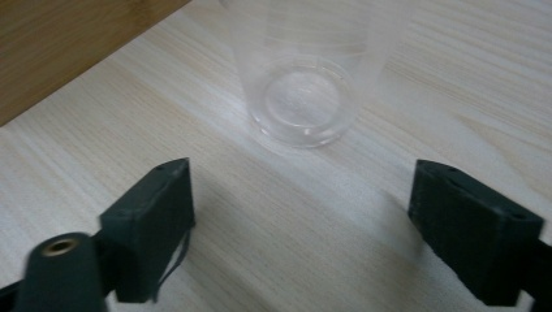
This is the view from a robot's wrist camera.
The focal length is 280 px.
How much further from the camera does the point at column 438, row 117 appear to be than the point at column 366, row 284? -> 3.2 cm
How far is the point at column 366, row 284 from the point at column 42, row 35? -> 15.8 cm
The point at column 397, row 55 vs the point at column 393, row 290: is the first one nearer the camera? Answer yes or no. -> no
